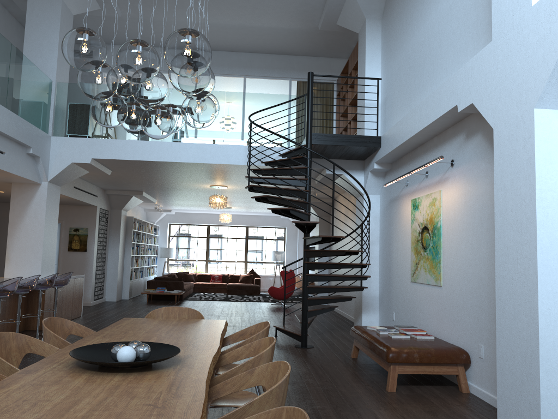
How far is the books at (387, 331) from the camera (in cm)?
606.3
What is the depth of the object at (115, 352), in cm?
269.1
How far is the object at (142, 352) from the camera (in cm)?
269.0
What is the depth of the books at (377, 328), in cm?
637.6
